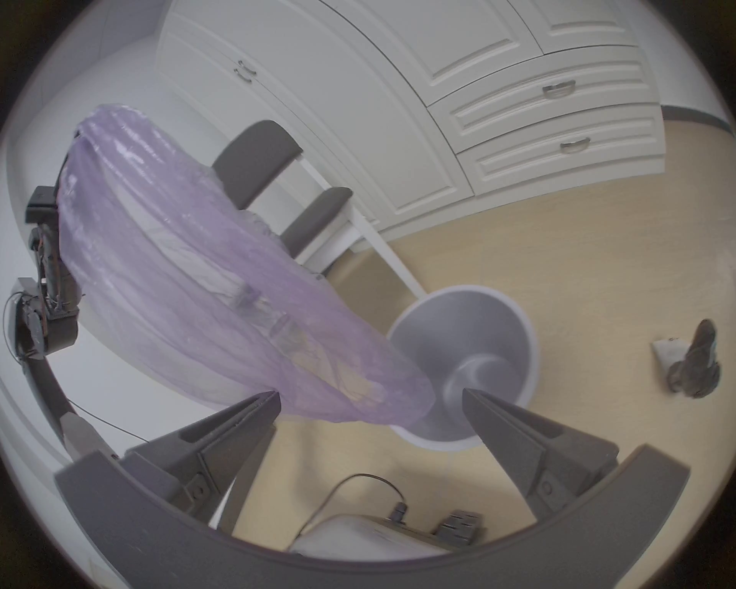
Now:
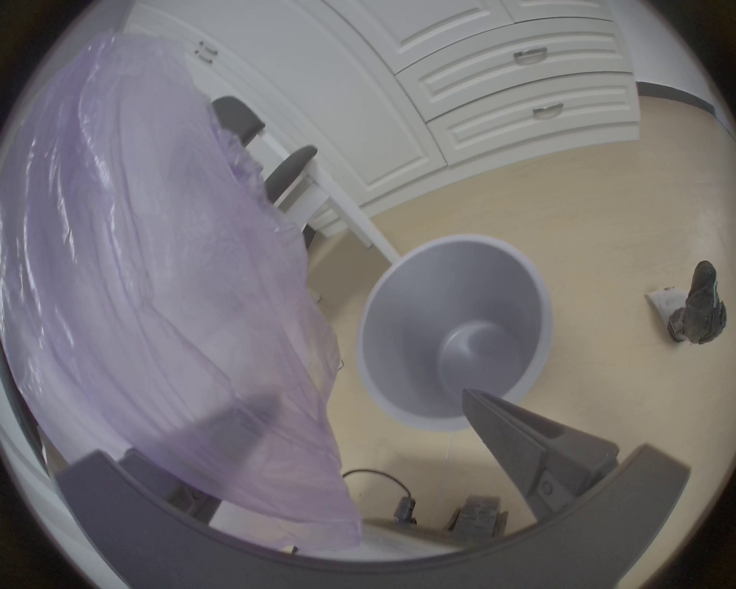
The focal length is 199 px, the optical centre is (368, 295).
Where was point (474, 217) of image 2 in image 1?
[495, 250]
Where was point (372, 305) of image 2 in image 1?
[392, 336]
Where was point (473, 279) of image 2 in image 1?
[482, 321]
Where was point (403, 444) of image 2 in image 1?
[406, 457]
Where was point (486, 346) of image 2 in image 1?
[492, 377]
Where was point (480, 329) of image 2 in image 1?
[488, 361]
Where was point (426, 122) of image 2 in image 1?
[455, 154]
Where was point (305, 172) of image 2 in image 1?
[340, 215]
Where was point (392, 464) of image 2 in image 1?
[393, 473]
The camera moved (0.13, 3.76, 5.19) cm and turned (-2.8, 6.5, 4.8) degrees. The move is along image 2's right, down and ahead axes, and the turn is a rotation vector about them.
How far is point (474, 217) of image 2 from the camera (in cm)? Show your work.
In image 1: (495, 250)
Lens distortion: too large to triangulate
Depth ≈ 54.8 cm
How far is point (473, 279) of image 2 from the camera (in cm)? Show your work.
In image 1: (482, 321)
Lens distortion: too large to triangulate
Depth ≈ 28.0 cm
